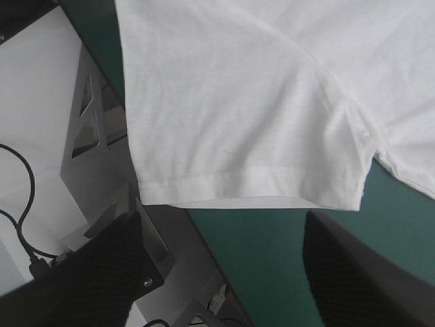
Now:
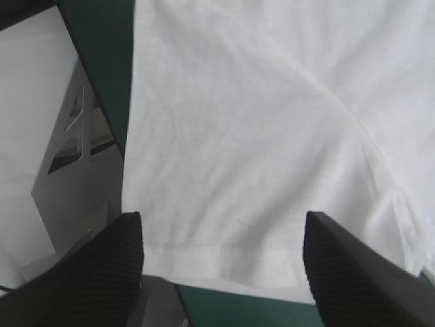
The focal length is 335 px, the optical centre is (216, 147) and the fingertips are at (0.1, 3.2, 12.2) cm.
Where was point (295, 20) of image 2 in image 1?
out of view
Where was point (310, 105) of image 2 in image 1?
[268, 48]
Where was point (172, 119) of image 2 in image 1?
[159, 77]
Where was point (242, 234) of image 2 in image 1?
[229, 161]
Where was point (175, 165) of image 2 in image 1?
[167, 114]
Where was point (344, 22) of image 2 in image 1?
out of view
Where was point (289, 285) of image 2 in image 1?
[272, 194]
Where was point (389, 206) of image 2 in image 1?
[342, 115]
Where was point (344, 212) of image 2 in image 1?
[308, 129]
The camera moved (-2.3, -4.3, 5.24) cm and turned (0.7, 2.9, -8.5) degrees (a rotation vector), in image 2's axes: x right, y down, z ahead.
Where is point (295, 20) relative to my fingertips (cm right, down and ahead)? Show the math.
Match in image 1: out of view, so can't triangulate
Depth ≈ 21.4 cm
Right of the camera = (x - centre x) × depth / focal length = (295 - 216) × 21.4 / 335 = 5.0 cm
Down from the camera = (y - centre y) × depth / focal length = (20 - 147) × 21.4 / 335 = -8.1 cm
Offset = (right, down, depth) - fingertips = (5.0, -8.1, 21.4) - (0.1, 3.2, 12.2) = (4.9, -11.3, 9.2) cm
Would closing now pinch that exact spot? no
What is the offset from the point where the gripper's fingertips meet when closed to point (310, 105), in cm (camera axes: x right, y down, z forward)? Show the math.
Match in image 1: (268, 48)
Lens distortion: small
With the camera's turn undone = (268, 48) rotated by (-0.7, -2.9, 8.5) degrees = (264, 61)
Parallax in x = 264 - 310 = -46 px
Pixels from centre = 264 - 216 = 48 px
Depth = (focal length × move right - pixels from centre × move ahead) / parallax = (335 × (-2.3) - 48 × 5.24) / (-46) = (-770.5 - 251.52) / (-46) = -1022.02 / (-46) = 22.2 cm
Right of the camera = (x - centre x) × depth / focal length = (310 - 216) × 22.2 / 335 = 6.2 cm
Down from the camera = (y - centre y) × depth / focal length = (105 - 147) × 22.2 / 335 = -2.8 cm
Offset = (right, down, depth) - fingertips = (6.2, -2.8, 22.2) - (0.1, 3.2, 12.2) = (6.1, -6.0, 10.0) cm
Would closing now pinch that exact spot? no
